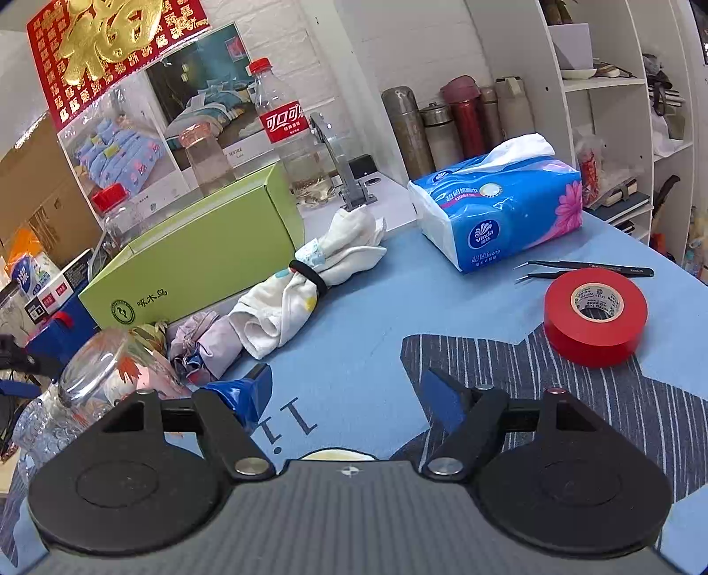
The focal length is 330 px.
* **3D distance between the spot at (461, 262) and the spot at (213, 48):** 53 cm
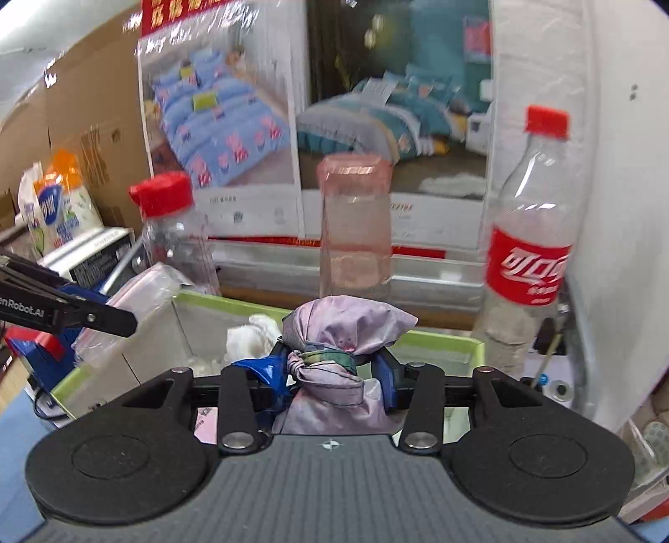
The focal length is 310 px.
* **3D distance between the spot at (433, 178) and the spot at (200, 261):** 24 cm
